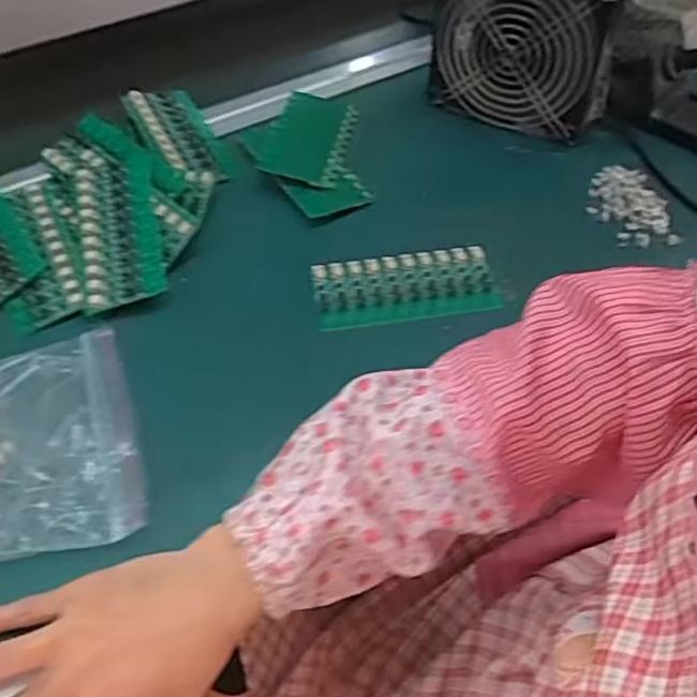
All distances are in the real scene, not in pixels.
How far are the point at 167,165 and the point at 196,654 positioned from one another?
1.315 ft

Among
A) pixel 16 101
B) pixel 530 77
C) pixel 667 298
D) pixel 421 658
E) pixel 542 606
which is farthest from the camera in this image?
pixel 16 101

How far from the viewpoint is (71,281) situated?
532 mm

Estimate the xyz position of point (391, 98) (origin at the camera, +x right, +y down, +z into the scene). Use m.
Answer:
(0.044, -0.252, 0.708)

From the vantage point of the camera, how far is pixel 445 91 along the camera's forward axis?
676 mm

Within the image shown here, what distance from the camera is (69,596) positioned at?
37.9 centimetres

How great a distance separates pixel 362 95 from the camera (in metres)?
0.707

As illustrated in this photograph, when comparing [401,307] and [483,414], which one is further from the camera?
[401,307]

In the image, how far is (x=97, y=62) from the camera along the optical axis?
30.10 inches

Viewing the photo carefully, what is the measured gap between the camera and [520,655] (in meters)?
0.446

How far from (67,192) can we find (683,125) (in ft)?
1.825

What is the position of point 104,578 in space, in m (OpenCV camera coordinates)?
(-0.132, 0.125, 0.382)

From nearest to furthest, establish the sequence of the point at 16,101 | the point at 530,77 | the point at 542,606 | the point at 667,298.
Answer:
the point at 667,298, the point at 542,606, the point at 530,77, the point at 16,101

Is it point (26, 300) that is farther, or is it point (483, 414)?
point (26, 300)

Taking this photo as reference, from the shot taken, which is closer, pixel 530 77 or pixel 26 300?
pixel 26 300

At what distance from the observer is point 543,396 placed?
353 millimetres

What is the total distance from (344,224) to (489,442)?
29.8cm

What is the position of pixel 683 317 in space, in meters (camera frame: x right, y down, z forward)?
(0.155, -0.014, 0.326)

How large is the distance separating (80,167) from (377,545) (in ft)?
1.390

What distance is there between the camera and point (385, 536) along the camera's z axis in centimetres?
35.8

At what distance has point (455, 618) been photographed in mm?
541

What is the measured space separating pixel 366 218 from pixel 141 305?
0.199 meters

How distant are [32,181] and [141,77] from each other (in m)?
0.224
